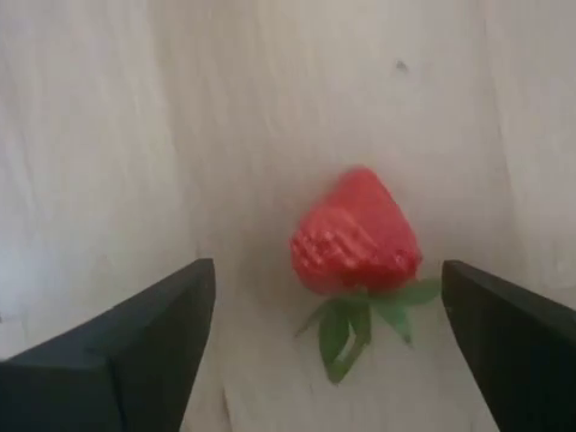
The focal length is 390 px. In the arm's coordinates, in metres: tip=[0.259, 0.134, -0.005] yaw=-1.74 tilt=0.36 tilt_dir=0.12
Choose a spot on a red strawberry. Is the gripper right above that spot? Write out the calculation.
Red strawberry: at (354, 241)
Where the gripper would land: (336, 281)
Offset right in the picture ≈ 0.005 m
Offset up in the picture ≈ 0.013 m
Picture right, in the arm's axes = (cos(yaw), sin(yaw)) = (cos(-1.74), sin(-1.74)) = (-0.168, -0.986)
Picture up, in the arm's axes = (-sin(yaw), cos(yaw)) = (0.986, -0.168)
Move = offset right · picture right + offset up · picture up = 0.005 · (-0.168, -0.986) + 0.013 · (0.986, -0.168) = (0.012, -0.007) m
Goal = tip + move = (0.259, 0.134) + (0.012, -0.007) = (0.271, 0.127) m
Length of the move = √(0.012² + (-0.007)²) = 0.014 m
Lined up (within 0.02 m)? 0.014 < 0.02, so yes
